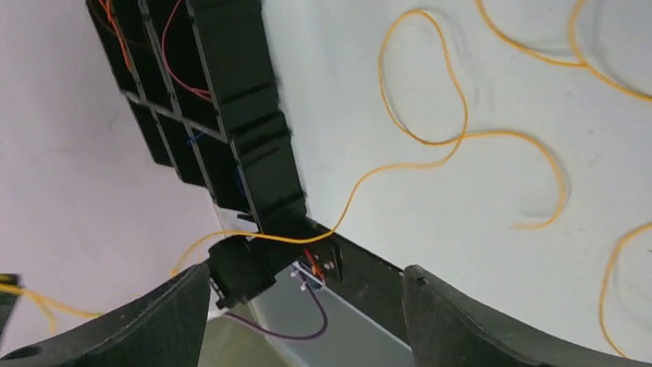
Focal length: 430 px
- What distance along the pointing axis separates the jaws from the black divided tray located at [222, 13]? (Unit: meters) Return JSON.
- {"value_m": 0.322}
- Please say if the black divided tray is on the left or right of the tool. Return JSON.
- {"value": "left"}
